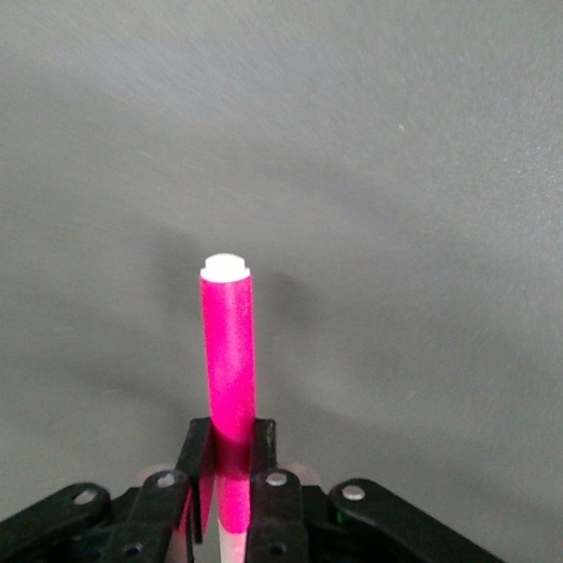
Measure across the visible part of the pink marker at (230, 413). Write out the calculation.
Actual size ≈ 1.4 cm
Endpoints: (210, 414), (254, 412)
Size in the image = √((254 − 210)² + (414 − 412)²) = 44 px
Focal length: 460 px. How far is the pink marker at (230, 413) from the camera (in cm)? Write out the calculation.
Depth = focal length × actual size / size in the image = 460 × 1.4 / 44 = 14.6 cm
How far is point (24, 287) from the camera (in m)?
0.195
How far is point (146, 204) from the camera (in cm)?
18.1
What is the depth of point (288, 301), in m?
0.188
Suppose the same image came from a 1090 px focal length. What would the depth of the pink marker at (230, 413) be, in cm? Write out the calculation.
Depth = focal length × actual size / size in the image = 1090 × 1.4 / 44 = 34.7 cm
